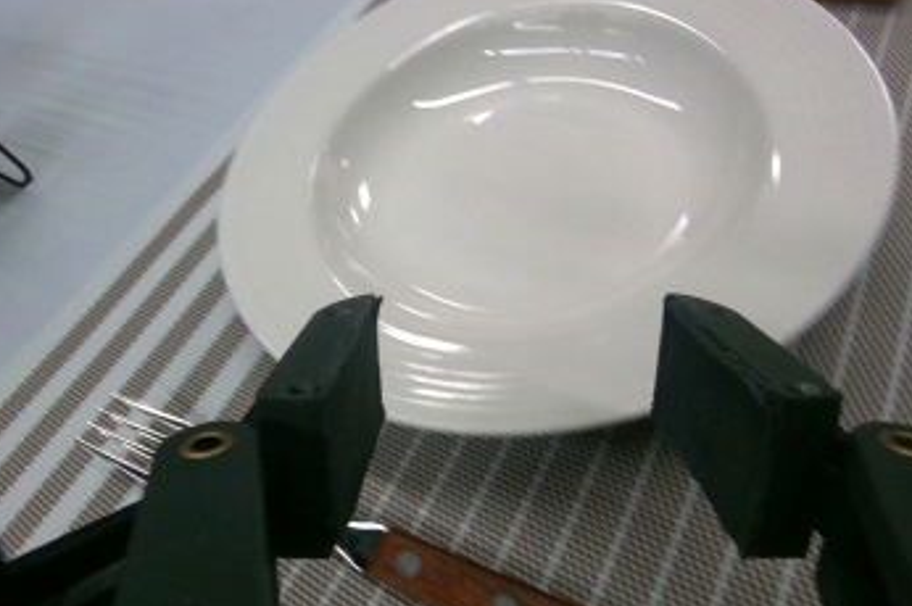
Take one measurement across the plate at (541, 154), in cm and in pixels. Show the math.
Physical size ≈ 20.1 cm
Edges: (222, 210), (886, 210)
Apparent size = 886 - 222 = 664 px
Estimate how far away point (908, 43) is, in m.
0.217
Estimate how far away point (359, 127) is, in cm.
22.8
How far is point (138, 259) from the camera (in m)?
0.248
